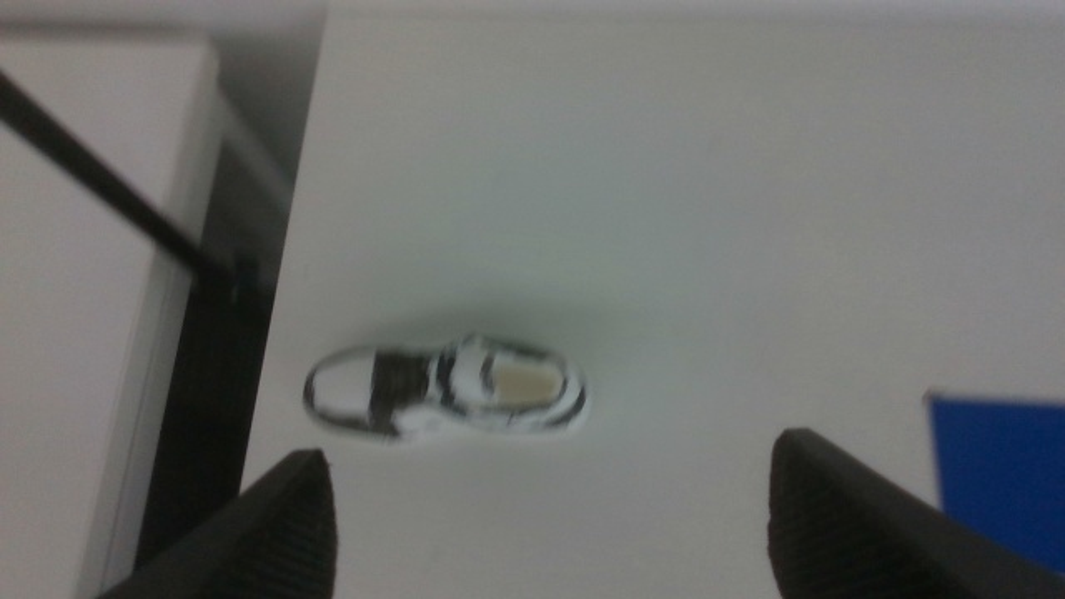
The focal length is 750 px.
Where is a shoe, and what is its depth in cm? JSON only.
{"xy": [505, 385], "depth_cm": 40.4}
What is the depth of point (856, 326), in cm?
48.1
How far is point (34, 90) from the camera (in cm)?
58.1
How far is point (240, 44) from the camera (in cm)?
62.2
